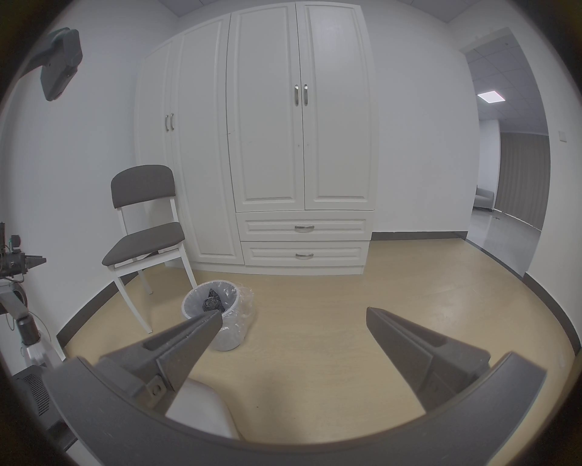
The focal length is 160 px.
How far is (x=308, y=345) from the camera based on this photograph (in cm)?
57.6

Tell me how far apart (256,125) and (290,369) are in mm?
1099

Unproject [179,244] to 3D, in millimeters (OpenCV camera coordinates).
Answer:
(-487, 47, 595)

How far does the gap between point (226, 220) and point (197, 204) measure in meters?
0.22

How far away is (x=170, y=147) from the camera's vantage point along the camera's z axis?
2.460 ft

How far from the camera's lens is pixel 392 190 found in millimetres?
1274

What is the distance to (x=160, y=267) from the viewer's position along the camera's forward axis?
110.6 cm

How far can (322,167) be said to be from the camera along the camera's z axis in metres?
0.77

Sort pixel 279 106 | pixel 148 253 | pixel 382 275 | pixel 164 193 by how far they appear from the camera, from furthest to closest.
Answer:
pixel 382 275 > pixel 164 193 > pixel 279 106 > pixel 148 253

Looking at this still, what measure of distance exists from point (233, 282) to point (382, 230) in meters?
1.41

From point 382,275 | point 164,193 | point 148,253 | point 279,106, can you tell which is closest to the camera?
point 148,253

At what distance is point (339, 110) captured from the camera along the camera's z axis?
2.106 ft

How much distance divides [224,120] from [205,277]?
3.315 feet

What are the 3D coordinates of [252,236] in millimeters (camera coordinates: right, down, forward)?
(-233, 17, 939)

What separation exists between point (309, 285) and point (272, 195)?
1.900 feet

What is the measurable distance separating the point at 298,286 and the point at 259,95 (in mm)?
1092

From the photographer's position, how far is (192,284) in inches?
26.65

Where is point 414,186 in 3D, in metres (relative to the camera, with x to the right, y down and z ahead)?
(1.181, -0.444, 1.232)

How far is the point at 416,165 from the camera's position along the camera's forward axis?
1151 mm

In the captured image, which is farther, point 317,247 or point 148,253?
point 317,247

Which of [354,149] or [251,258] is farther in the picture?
[251,258]

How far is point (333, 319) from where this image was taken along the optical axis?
691 mm

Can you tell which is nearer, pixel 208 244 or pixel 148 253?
pixel 148 253
